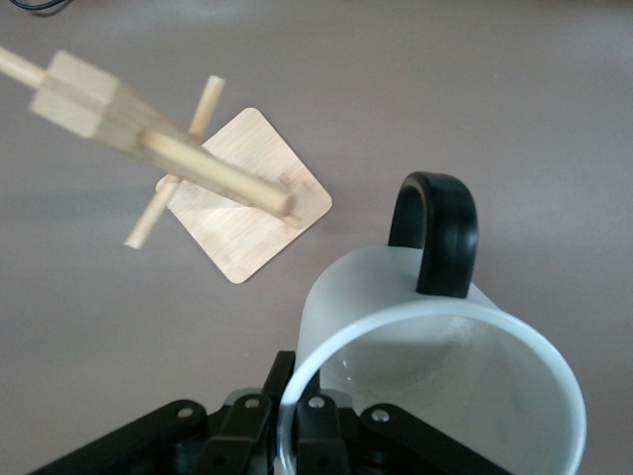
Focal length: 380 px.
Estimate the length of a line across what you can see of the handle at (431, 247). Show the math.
True span: about 4.0 cm
Edges: (425, 293), (443, 174)
Span in the image = sqrt((443 - 425)^2 + (293 - 174)^2) = 120 px
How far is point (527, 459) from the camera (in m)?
0.134
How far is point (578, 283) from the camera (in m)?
0.482
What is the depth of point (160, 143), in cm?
16.6
